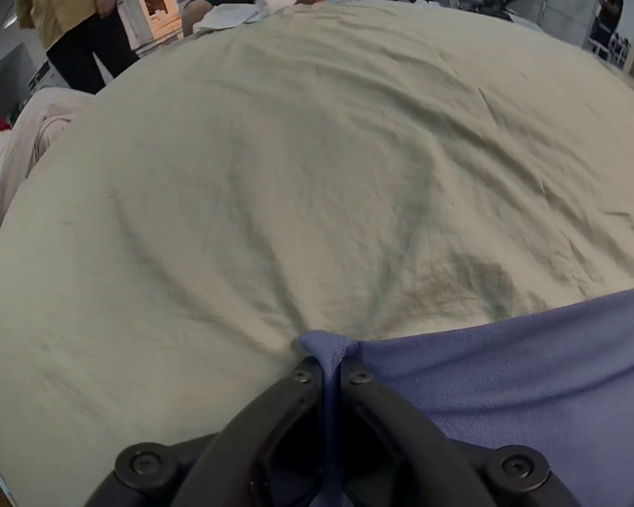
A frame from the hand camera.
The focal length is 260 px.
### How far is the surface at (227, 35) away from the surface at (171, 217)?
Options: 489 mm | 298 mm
489 mm

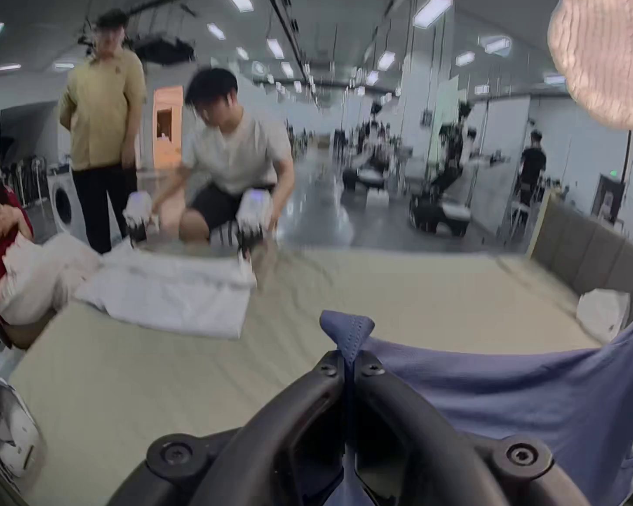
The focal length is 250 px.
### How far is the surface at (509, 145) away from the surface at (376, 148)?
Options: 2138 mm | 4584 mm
2138 mm

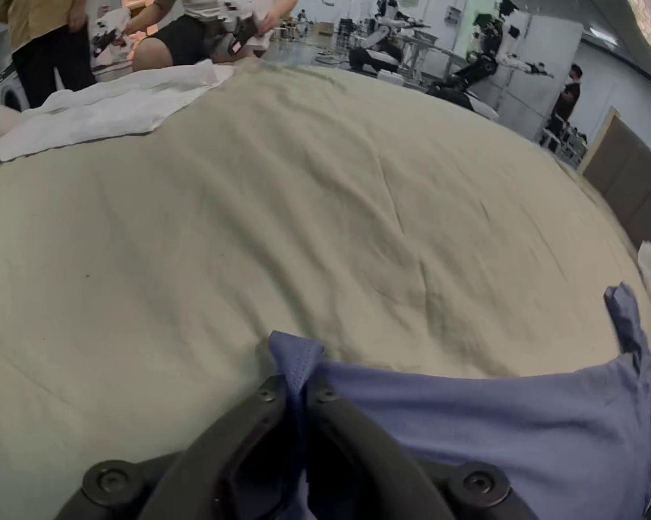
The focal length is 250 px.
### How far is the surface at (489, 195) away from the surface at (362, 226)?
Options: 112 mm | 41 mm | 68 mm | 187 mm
187 mm

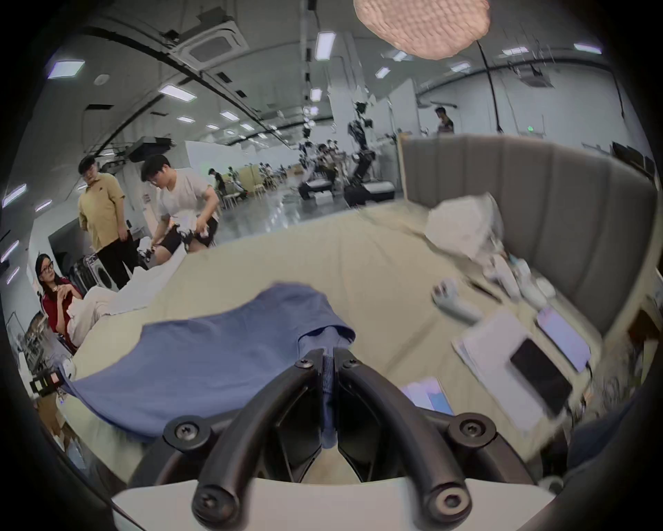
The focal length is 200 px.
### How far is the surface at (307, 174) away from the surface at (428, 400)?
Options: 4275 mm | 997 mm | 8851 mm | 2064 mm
4275 mm

